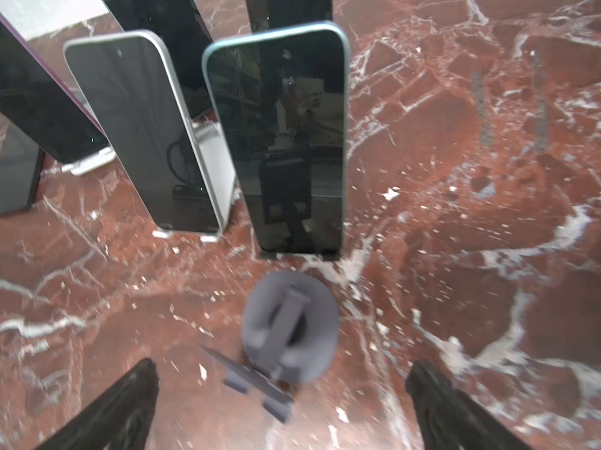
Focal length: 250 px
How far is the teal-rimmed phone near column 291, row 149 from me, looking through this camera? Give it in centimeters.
The camera is 14.9 centimeters from the teal-rimmed phone near column 291, row 149.
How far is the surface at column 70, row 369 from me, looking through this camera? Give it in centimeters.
The camera is 22.9 centimeters from the surface at column 70, row 369.
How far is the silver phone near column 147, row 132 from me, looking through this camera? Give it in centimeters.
The camera is 17.2 centimeters from the silver phone near column 147, row 132.
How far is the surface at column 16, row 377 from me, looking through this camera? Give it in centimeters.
The camera is 23.3 centimeters from the surface at column 16, row 377.
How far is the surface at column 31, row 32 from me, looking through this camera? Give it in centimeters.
The camera is 44.7 centimeters from the surface at column 31, row 32.
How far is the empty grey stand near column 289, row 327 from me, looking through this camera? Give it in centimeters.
The camera is 19.8 centimeters from the empty grey stand near column 289, row 327.
